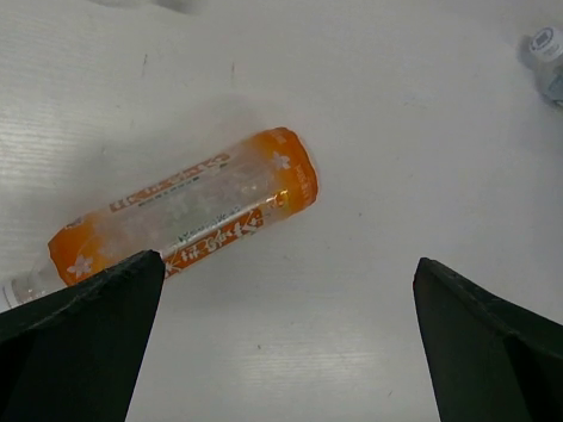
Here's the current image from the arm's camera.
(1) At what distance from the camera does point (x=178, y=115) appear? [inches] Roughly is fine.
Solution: 14
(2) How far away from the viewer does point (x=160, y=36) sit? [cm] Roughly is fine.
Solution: 33
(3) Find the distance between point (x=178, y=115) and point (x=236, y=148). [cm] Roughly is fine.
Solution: 5
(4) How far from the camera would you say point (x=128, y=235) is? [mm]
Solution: 284
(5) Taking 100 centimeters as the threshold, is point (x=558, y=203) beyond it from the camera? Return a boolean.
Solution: false
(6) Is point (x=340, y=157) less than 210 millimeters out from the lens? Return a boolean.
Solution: false
